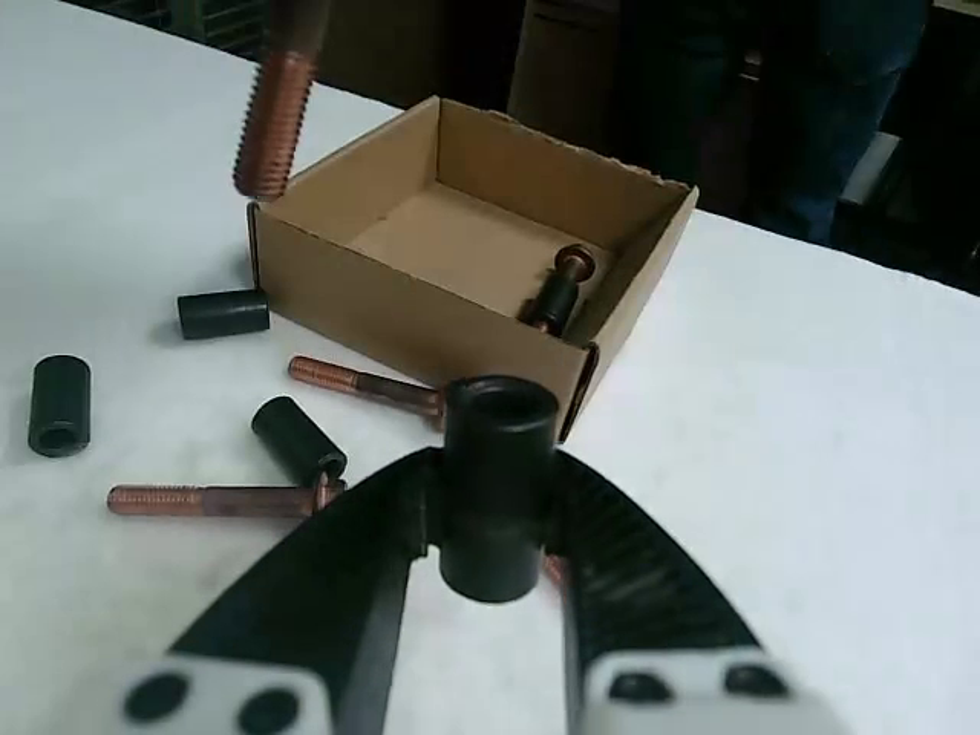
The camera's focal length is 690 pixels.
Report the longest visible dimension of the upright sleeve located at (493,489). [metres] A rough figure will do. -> About 0.04 metres, I think.
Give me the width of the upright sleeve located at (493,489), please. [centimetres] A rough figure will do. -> Just about 2 centimetres.
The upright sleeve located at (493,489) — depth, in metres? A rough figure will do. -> Estimated at 0.12 metres.
